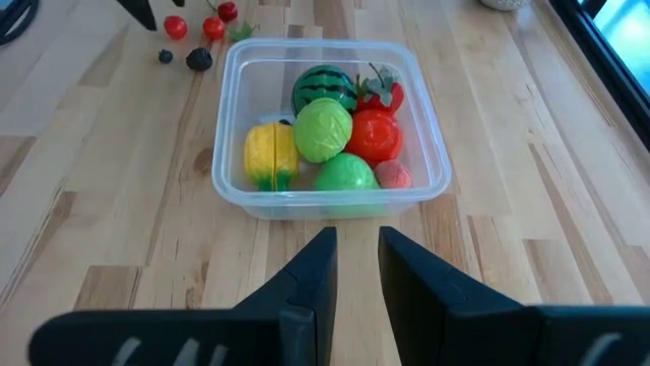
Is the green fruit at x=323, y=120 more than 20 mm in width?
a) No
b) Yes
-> b)
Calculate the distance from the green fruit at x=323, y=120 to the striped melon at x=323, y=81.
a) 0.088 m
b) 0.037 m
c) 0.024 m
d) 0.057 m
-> d)
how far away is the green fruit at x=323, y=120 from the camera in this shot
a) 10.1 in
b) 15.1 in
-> a)
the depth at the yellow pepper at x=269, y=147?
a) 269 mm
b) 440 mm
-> a)
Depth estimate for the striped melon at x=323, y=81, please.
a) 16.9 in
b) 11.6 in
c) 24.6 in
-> b)
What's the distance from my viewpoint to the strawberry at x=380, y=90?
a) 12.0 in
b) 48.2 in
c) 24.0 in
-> a)
